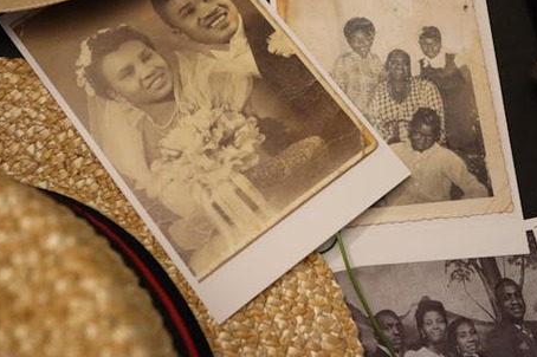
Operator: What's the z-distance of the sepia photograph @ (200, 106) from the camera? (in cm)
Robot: ~50.3cm
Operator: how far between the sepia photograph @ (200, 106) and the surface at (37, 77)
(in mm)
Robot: ~78mm
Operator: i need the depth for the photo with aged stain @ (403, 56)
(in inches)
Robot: ~20.9in
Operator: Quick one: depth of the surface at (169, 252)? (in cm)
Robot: ~47.9cm
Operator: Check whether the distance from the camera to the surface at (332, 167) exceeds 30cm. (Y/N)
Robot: Y
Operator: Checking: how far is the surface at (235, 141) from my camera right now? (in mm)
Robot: ~500mm
